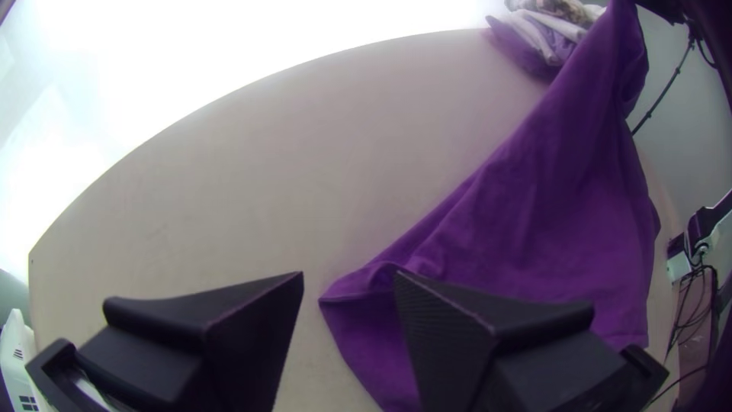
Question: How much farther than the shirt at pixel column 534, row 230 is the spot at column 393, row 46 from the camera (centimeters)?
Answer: approximately 16.0 cm

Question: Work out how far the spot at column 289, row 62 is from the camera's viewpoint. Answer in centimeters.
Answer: approximately 32.4 cm

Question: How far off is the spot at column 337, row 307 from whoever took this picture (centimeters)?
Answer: approximately 17.9 cm

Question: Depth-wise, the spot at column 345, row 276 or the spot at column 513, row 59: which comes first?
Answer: the spot at column 345, row 276

